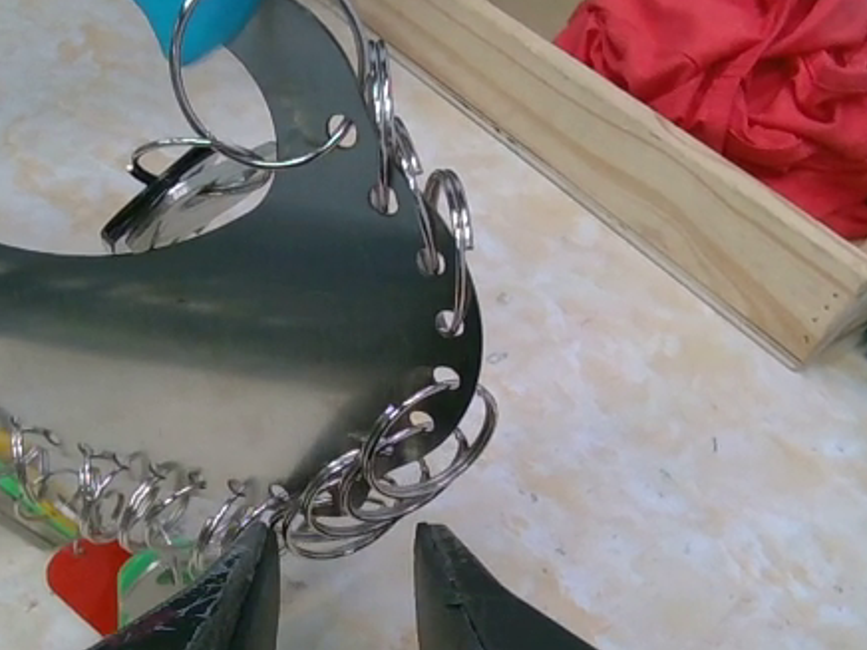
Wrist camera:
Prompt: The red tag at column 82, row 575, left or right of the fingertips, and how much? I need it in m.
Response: About 0.071 m to the left, I think.

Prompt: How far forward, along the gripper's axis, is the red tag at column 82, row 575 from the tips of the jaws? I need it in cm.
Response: I'd say 2.1 cm.

